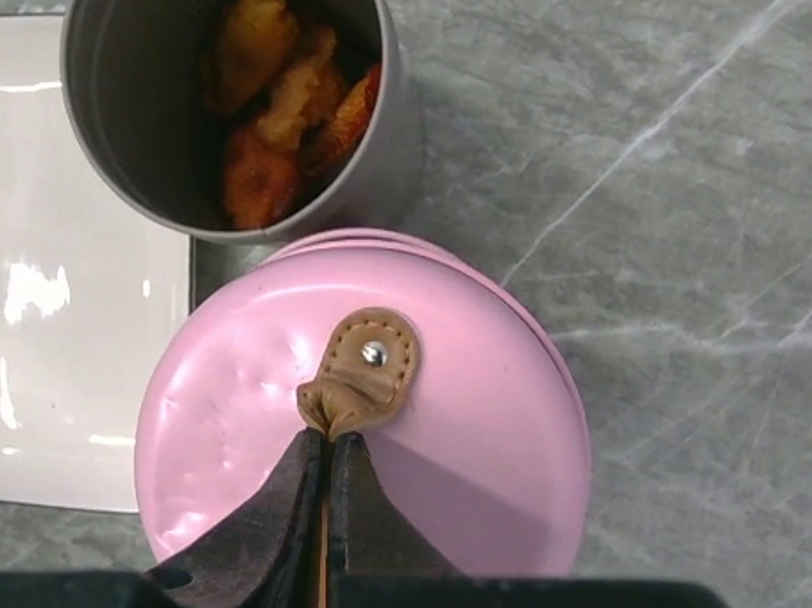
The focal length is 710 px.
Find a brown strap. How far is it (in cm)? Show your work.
Pixel: (371, 358)
Edges: (325, 352), (403, 402)
Size in the image = √((403 - 325)² + (402 - 352)²) = 93 px
Actual size ≈ 1.9 cm
Depth = focal length · actual size / size in the image = 710 · 1.9 / 93 = 14.5 cm
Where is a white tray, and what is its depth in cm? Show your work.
Pixel: (52, 290)
Edges: (44, 17), (64, 504)
Size in the image = √((64 - 44)² + (504 - 17)²) = 487 px
Actual size ≈ 25.1 cm
Depth = focal length · actual size / size in the image = 710 · 25.1 / 487 = 36.6 cm
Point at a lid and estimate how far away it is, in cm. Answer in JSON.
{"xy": [482, 460], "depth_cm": 14.7}
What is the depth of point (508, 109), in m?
0.346
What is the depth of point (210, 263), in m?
0.376
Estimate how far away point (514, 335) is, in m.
0.146
